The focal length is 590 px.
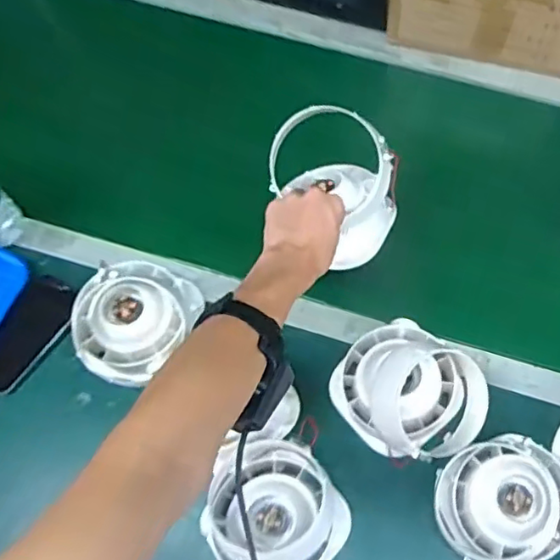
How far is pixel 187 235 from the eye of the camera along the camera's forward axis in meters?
1.003

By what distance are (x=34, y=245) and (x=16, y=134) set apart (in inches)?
5.59

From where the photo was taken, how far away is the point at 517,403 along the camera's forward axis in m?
0.654

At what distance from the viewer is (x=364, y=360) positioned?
65.9 cm

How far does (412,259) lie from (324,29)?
0.386 meters

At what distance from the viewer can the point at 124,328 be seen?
0.705m

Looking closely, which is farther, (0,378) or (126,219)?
(126,219)

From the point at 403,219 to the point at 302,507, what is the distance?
1.307 ft

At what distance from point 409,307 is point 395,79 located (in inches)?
14.01

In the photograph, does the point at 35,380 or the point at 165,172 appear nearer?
the point at 35,380

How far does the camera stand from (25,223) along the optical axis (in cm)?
83.2

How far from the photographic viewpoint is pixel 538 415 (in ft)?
2.108

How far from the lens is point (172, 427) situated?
36.0 centimetres

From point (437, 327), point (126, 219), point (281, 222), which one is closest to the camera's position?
point (281, 222)

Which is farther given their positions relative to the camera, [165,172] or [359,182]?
[165,172]

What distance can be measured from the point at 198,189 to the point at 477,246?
0.449m

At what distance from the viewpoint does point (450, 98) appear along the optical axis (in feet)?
3.019

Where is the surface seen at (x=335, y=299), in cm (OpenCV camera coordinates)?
(7.8, 3.1, 76.0)

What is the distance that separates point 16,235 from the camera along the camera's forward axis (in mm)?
837

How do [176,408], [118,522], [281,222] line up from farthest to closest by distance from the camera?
[281,222], [176,408], [118,522]

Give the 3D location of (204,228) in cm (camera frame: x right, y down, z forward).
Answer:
(-11.2, -7.4, 100.7)

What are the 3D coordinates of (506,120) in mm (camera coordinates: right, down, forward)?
(367, -246, 925)

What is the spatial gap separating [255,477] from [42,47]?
875mm
